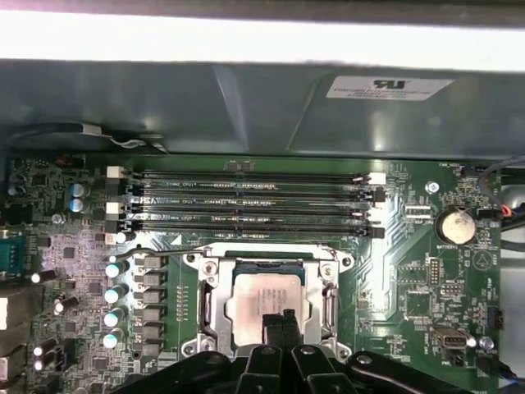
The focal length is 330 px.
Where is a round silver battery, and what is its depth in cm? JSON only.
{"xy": [456, 223], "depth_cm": 19.3}
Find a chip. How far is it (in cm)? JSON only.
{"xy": [262, 295], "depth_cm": 18.9}
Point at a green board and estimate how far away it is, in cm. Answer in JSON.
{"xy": [393, 271], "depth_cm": 19.8}
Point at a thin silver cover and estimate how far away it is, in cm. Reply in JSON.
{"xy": [215, 311], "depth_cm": 19.0}
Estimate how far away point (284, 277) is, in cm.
18.9
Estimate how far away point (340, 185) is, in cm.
19.6
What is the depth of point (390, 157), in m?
0.197
